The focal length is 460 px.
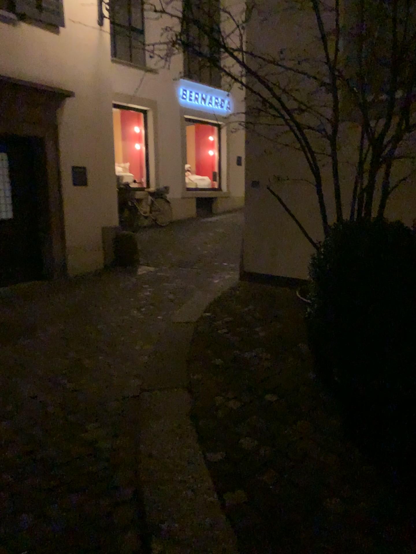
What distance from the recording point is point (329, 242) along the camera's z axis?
6.57 feet

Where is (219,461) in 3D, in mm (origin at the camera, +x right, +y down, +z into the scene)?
(52, 842, 2020)

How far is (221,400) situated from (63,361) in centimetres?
146

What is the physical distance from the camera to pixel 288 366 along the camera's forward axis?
3006 millimetres

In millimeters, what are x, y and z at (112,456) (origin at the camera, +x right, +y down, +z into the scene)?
(-463, 912, 2240)

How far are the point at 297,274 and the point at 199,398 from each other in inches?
104

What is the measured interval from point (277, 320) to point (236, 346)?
709 millimetres

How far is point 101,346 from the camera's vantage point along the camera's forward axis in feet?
12.2

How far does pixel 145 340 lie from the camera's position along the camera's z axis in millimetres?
3805

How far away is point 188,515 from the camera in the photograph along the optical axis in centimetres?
170

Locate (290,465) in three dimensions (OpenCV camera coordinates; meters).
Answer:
(0.36, 0.84, 1.97)

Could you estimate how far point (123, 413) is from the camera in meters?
2.56

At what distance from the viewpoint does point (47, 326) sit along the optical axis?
4289 mm

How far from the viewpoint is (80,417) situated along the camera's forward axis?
8.59ft

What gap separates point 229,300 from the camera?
4625 mm
